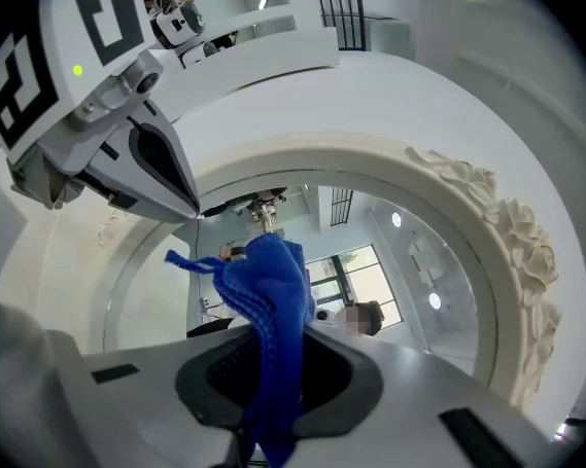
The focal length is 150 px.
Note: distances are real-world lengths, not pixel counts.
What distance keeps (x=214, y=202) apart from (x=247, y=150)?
0.10 meters

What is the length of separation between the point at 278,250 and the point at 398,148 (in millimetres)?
178

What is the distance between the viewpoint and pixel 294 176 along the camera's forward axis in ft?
0.71

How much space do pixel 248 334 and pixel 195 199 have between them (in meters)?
0.13

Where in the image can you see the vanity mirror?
[404, 259]

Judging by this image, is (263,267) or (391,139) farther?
(391,139)

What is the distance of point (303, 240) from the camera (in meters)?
7.00

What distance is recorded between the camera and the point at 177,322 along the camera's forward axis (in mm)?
515

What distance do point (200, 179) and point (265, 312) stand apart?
21.2 cm

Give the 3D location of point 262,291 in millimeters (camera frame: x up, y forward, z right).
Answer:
(-36, 91, -19)

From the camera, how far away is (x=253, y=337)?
3.00 inches

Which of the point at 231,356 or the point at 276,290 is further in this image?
the point at 276,290

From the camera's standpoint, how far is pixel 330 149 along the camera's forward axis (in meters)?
0.17

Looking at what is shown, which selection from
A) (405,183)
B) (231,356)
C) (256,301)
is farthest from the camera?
(405,183)

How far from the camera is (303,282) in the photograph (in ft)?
0.30

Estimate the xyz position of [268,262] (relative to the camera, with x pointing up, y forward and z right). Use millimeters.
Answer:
(-18, 95, -15)

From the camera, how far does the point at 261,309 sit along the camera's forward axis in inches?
3.43

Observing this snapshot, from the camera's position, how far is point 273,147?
0.624 feet
